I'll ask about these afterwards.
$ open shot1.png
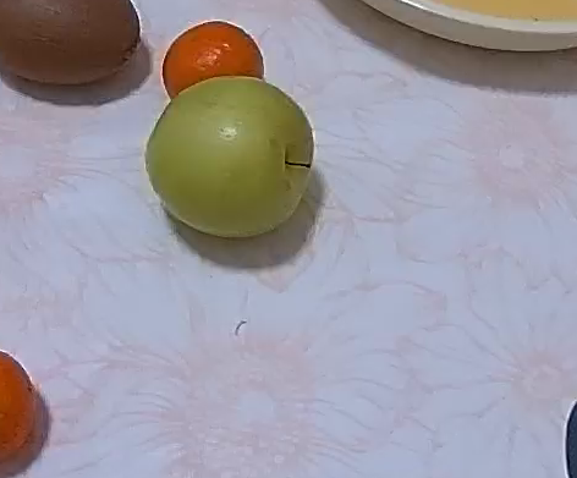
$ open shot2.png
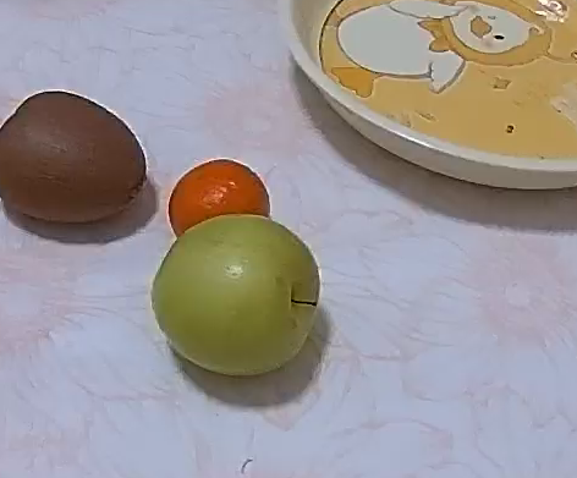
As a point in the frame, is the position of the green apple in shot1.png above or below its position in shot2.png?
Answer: above
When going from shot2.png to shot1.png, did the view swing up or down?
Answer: down
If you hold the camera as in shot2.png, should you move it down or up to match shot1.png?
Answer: down
